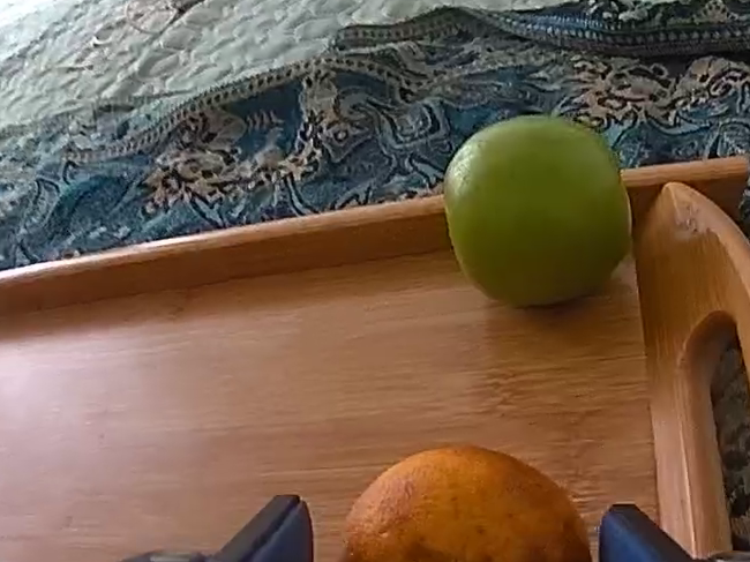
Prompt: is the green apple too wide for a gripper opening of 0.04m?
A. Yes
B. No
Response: A

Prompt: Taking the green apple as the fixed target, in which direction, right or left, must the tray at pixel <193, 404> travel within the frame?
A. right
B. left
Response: A

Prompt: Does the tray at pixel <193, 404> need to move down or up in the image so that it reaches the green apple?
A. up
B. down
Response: A

